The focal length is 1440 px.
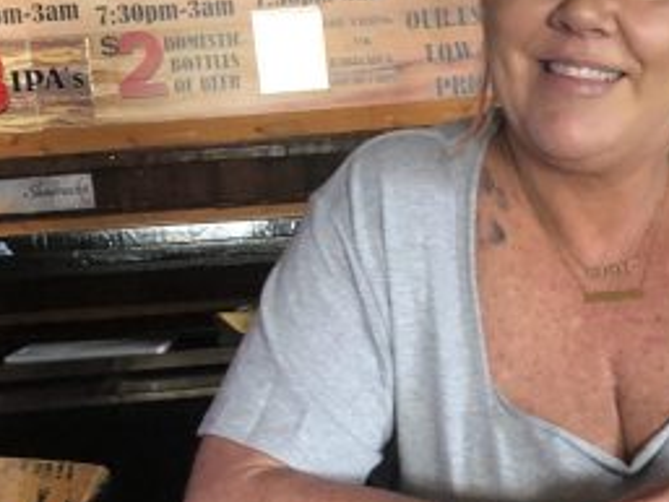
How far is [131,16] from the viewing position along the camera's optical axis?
3858 mm

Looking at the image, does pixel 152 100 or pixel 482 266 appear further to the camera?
pixel 152 100

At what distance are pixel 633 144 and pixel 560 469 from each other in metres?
0.30

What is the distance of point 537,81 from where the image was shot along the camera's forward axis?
1.29 m

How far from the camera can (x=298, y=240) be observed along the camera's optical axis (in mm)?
1316

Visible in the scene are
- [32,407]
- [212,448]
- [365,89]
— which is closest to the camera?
[212,448]

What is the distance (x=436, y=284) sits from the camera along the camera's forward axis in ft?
4.13

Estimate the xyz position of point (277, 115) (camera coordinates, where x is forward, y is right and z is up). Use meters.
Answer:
(3.88, -0.15, 0.36)

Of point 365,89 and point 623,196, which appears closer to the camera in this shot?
point 623,196

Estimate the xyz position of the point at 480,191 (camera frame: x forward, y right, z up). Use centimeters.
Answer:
(132, 13, 6)

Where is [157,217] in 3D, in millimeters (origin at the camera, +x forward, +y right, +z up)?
(3936, -469, 90)

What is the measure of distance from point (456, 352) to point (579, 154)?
0.21 meters

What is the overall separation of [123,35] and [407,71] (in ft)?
2.45

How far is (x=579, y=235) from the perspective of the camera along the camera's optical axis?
1.32m

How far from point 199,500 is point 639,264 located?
448 mm

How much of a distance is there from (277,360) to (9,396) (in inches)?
81.1

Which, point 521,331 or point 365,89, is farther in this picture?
point 365,89

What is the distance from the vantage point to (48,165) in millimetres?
3920

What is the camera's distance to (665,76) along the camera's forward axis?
1288 millimetres

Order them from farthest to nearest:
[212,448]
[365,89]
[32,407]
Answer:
[365,89]
[32,407]
[212,448]

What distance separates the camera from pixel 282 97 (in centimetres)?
388

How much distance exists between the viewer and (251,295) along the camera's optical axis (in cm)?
392

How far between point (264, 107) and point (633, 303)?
2.68 meters
